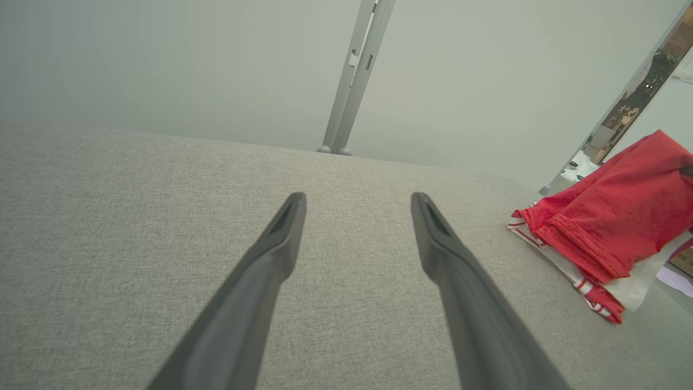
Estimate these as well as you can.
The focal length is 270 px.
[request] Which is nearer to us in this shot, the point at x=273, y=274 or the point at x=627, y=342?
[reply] The point at x=273, y=274
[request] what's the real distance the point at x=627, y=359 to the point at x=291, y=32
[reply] Around 73.3 cm
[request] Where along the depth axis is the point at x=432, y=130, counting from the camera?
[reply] Around 82.0 cm
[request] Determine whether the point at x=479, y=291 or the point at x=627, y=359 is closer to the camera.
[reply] The point at x=479, y=291
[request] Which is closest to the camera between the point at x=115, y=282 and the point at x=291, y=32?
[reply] The point at x=115, y=282
